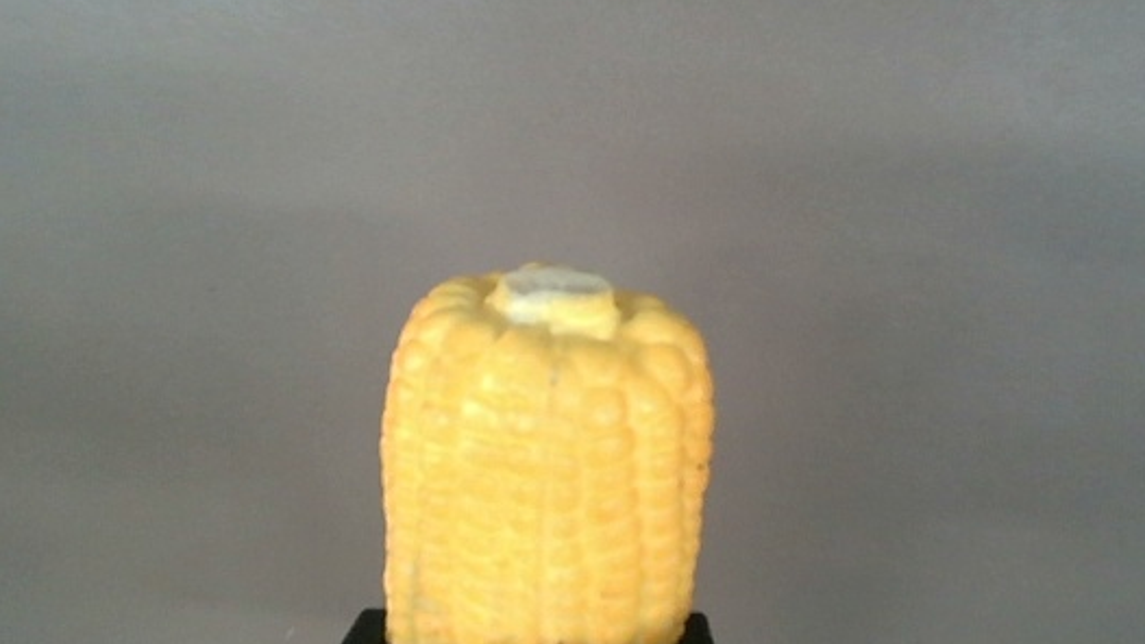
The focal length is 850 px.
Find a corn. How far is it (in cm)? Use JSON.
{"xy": [547, 434], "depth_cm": 11.1}
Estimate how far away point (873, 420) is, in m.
0.301
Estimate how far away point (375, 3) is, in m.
0.261
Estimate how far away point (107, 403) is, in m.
0.311
